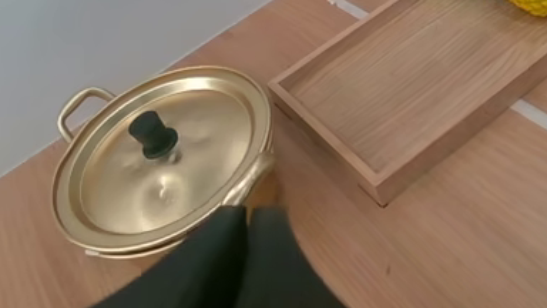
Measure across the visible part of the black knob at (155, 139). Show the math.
Real size: about 3.2 cm
Endpoints: (135, 119), (168, 151)
Size in the image = sqrt((168 - 135)^2 + (151 - 119)^2) = 46 px
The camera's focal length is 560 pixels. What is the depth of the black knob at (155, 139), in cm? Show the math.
Distance from the camera = focal length * real size / size in the image = 560 * 3.2 / 46 = 39.0 cm
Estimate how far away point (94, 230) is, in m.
0.364
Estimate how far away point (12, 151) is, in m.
0.555
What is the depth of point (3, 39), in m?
0.500
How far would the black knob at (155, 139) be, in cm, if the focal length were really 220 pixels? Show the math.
Distance from the camera = focal length * real size / size in the image = 220 * 3.2 / 46 = 15.3 cm
